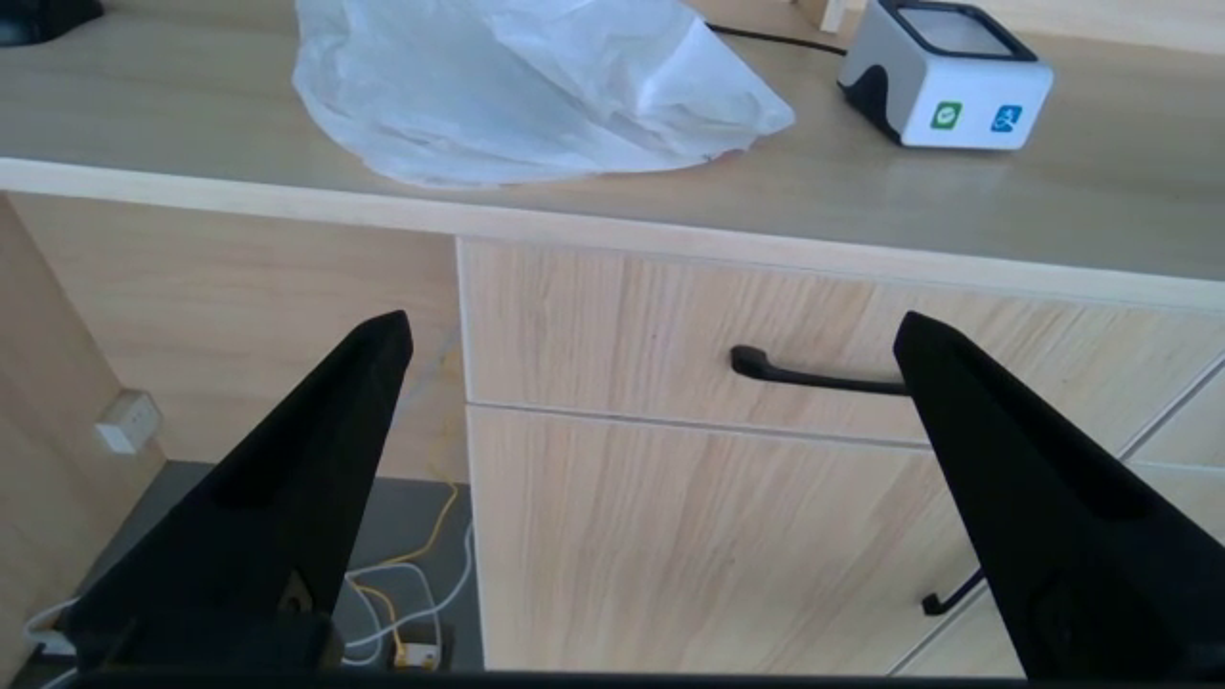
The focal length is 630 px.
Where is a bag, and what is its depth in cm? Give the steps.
Position in the image: (519, 87)
Opposite edges: (297, 93), (776, 93)
Apparent size = 776 - 297 = 479 px
Physical size: about 23.1 cm
Distance from the camera = focal length * physical size / apparent size = 630 * 23.1 / 479 = 30.4 cm
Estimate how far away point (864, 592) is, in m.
0.558
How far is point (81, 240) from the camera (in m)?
0.890
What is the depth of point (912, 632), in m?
0.610
